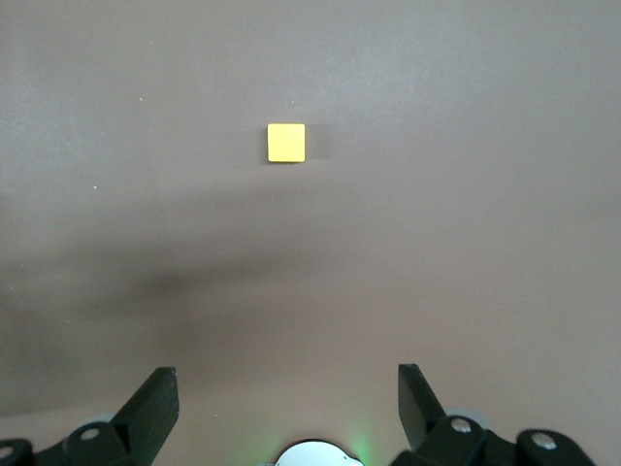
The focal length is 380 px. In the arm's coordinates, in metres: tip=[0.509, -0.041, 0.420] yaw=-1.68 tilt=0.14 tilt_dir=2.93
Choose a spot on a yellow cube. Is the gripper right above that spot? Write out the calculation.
Yellow cube: at (285, 136)
Where the gripper would land: (306, 203)
Error right in the picture ≈ -0.026 m
Error up in the picture ≈ 0.099 m
Picture right, in the arm's axes = (cos(yaw), sin(yaw)) = (cos(-1.68), sin(-1.68)) = (-0.109, -0.994)
Picture up, in the arm's axes = (-sin(yaw), cos(yaw)) = (0.994, -0.109)
Move = error right · picture right + error up · picture up = -0.026 · (-0.109, -0.994) + 0.099 · (0.994, -0.109) = (0.101, 0.015) m
Goal = tip + move = (0.509, -0.041) + (0.101, 0.015) = (0.610, -0.026) m
Length of the move = √(0.101² + 0.015²) = 0.102 m
Lined up (within 0.02 m)? 0.102 ≥ 0.02, so no
